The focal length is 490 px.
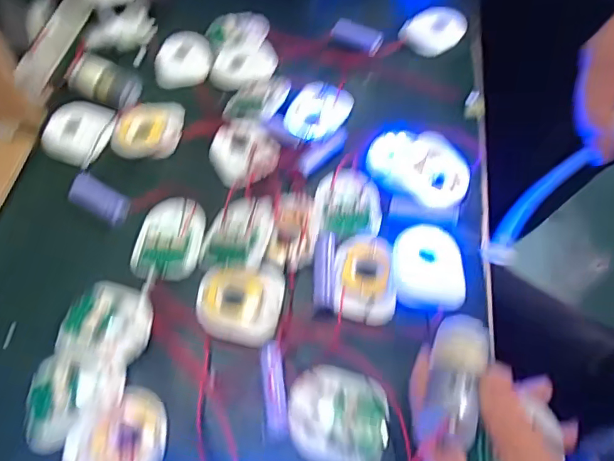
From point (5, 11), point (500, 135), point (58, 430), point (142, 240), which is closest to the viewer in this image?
point (58, 430)

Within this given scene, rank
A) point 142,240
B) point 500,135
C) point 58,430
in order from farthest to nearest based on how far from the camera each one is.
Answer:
1. point 500,135
2. point 142,240
3. point 58,430

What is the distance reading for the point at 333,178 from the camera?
39.0cm

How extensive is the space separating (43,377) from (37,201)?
142mm

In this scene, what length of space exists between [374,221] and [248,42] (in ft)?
0.795

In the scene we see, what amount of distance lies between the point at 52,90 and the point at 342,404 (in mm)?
387

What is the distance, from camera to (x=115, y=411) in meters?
0.297

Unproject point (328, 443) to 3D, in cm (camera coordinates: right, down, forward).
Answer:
(1.2, 12.4, 29.2)

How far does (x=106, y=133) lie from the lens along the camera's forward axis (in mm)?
428

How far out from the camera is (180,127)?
42.2cm

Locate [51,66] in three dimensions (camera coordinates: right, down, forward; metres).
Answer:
(-0.247, -0.159, 0.457)

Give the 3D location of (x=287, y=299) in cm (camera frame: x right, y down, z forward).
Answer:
(-1.4, 4.7, 33.6)

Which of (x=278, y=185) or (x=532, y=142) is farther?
(x=532, y=142)

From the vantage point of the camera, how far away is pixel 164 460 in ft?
0.933

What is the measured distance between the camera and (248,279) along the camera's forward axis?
0.340 metres

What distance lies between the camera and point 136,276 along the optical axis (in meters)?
0.351

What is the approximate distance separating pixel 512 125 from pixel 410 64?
240 millimetres

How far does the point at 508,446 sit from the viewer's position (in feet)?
0.755

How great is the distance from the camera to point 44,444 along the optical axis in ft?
0.924

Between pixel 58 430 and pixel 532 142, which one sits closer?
pixel 58 430

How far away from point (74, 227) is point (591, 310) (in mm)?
1209

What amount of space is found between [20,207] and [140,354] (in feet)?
0.526

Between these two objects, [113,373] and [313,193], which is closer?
[113,373]
